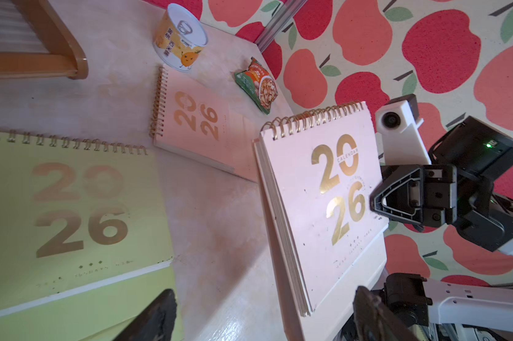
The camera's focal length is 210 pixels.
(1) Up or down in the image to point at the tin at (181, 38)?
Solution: up
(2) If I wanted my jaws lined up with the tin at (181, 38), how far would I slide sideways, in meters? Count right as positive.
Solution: -0.131
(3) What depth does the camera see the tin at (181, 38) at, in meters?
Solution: 0.338
